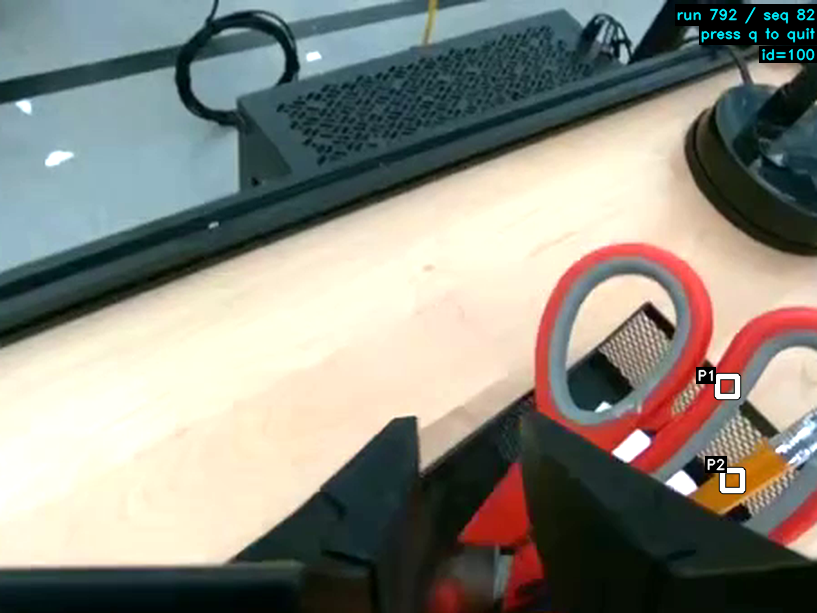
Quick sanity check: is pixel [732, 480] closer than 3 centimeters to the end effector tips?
no
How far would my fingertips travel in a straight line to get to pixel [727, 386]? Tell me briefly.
Right now, pixel [727, 386] is 6.1 centimeters from the gripper tips.
